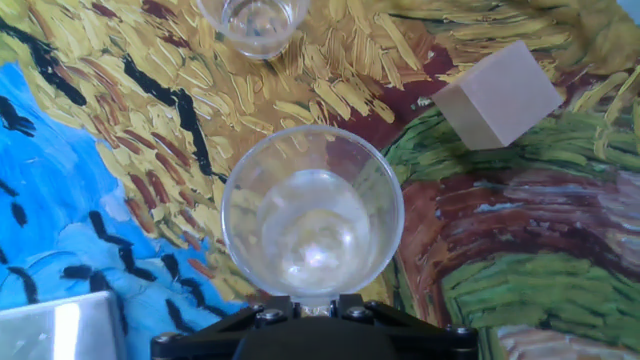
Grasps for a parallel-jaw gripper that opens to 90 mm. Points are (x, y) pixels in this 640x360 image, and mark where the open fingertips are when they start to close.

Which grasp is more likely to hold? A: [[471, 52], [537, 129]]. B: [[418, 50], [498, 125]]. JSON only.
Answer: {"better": "A", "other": "finger_hits_object"}

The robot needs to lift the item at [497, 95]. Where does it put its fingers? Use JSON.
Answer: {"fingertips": [[469, 50], [531, 135]]}

